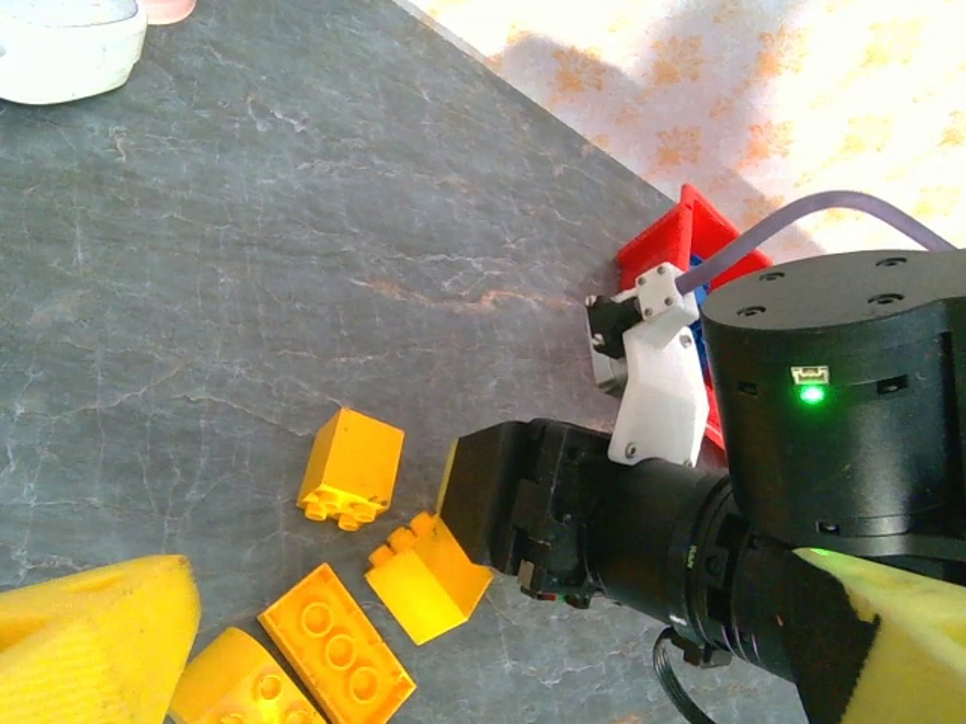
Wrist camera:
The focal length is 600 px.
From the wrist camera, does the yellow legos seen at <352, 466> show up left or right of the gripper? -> left
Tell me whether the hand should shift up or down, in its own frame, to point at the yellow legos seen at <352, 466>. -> down
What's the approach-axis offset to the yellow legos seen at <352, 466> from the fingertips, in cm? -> 13.9
